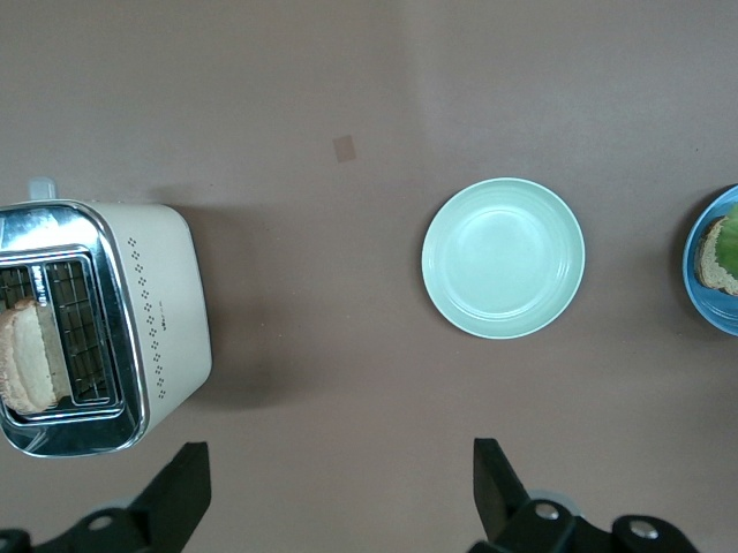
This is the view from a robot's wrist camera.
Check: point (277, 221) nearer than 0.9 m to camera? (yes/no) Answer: Yes
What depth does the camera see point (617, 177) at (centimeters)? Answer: The depth is 54.8 cm.
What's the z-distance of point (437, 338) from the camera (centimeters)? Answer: Somewhere near 58.7 cm.
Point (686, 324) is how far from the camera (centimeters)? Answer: Roughly 57.1 cm from the viewpoint.
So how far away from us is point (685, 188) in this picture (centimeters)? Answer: Point (685, 188) sits about 54.6 cm away.
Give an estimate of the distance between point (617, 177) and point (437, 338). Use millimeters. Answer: Somewhere around 299 mm.
